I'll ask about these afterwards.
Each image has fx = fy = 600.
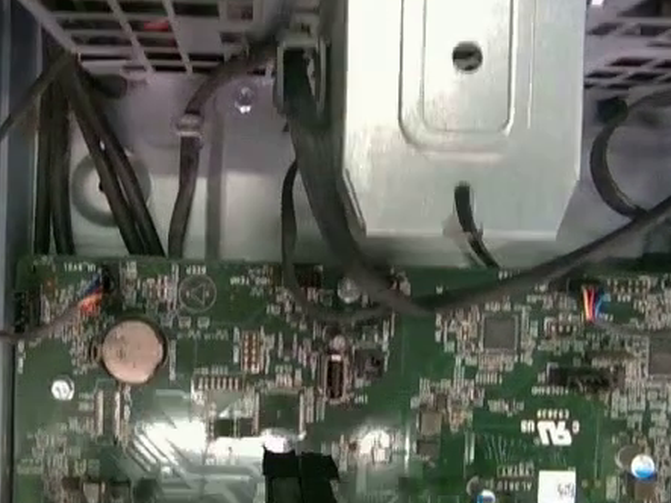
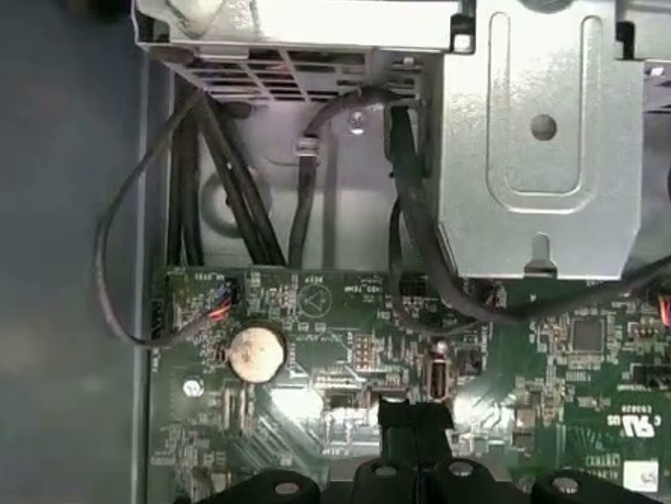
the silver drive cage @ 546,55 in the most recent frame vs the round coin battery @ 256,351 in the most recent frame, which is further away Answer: the round coin battery
